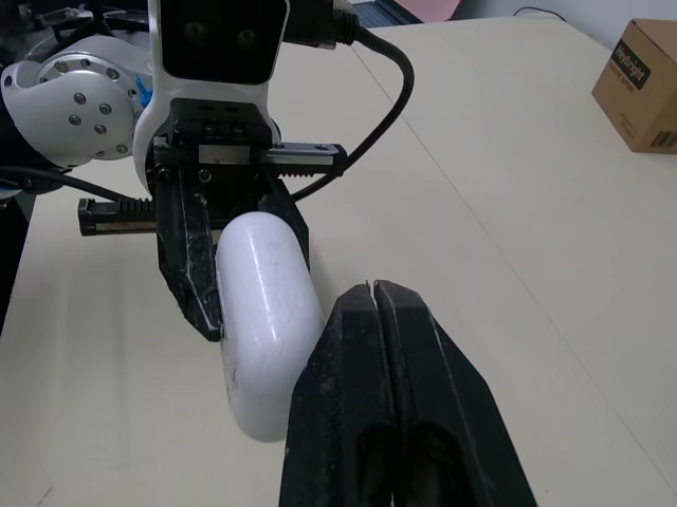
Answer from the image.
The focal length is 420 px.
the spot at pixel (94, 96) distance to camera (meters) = 0.200
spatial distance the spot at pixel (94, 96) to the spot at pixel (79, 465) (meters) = 0.203
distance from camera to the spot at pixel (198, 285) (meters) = 0.102
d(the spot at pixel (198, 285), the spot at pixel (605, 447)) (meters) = 0.279
